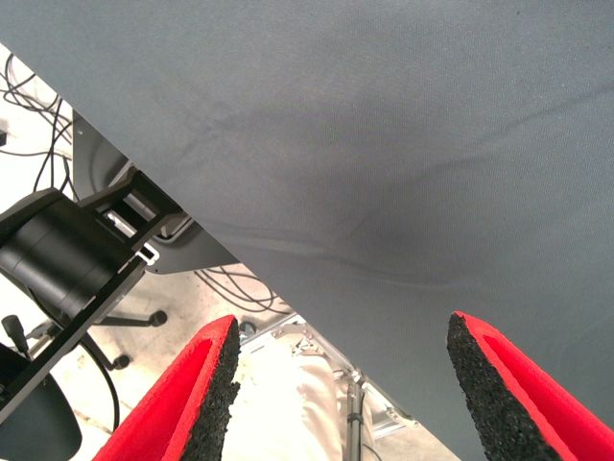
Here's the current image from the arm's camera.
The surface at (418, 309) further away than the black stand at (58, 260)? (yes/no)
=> no
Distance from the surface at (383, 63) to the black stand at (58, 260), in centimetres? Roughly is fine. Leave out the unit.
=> 46
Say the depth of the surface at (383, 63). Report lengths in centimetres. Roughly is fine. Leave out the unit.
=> 21
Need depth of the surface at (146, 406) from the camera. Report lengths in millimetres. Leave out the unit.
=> 67
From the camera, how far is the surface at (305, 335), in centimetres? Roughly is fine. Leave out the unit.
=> 144
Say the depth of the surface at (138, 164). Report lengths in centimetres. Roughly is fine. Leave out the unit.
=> 25
